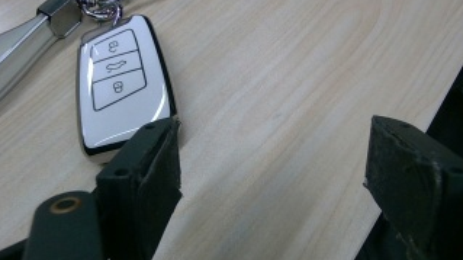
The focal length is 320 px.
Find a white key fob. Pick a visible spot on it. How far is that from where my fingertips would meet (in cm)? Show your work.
Where the fingertips would meet: at (276, 135), depth: about 11.4 cm
White key fob: at (124, 90), depth: about 13.2 cm
Ahead = object depth - fingertip depth = 13.2 - 11.4 = 1.8 cm
Right of the fingertips: about -6.2 cm
Down from the fingertips: about -1.8 cm
Straight-line distance = sqrt(ahead^2 + right^2 + down^2) = sqrt(1.8^2 + (-6.2)^2 + (-1.8)^2) = 6.7 cm
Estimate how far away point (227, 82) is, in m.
0.153
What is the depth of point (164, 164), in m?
0.084
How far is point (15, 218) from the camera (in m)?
0.120
